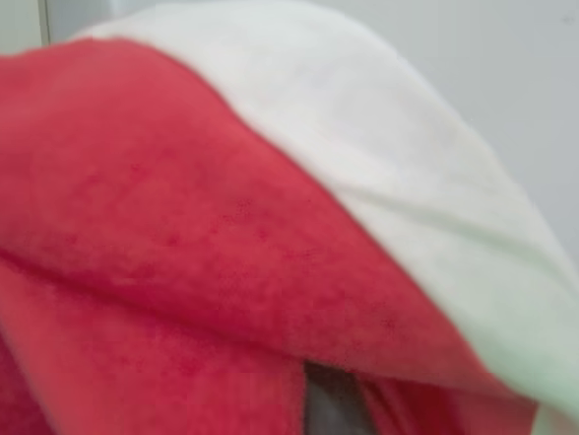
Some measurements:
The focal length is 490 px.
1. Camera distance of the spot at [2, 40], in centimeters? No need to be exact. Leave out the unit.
64
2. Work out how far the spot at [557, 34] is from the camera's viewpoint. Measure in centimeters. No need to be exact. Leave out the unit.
42
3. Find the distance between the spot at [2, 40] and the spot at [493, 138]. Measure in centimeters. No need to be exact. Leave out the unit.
62
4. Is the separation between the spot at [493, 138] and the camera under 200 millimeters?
No.
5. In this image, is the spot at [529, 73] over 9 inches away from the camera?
Yes.
